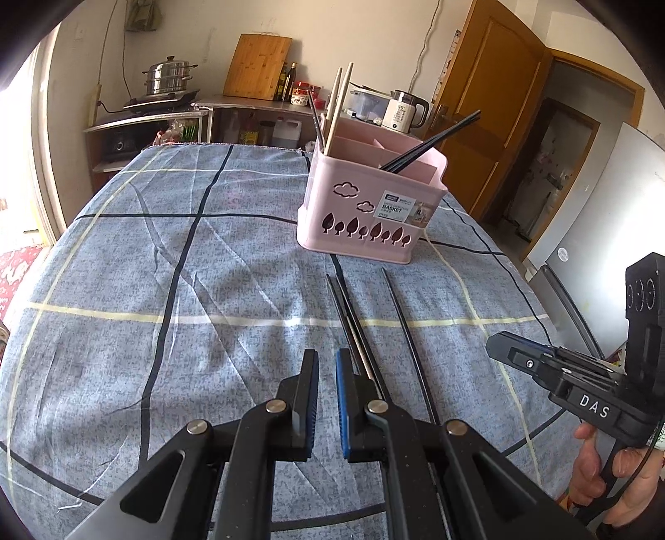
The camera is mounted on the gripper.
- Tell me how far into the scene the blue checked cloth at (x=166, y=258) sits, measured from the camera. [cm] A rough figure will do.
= 22
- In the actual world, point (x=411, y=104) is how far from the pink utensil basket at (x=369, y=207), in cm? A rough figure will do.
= 116
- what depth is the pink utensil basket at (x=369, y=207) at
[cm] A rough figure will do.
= 26
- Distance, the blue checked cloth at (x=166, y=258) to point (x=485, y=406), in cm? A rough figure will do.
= 35
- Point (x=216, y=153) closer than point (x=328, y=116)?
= No
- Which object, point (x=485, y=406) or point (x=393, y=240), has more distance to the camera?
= point (x=393, y=240)
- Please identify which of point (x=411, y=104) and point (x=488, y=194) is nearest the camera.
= point (x=411, y=104)
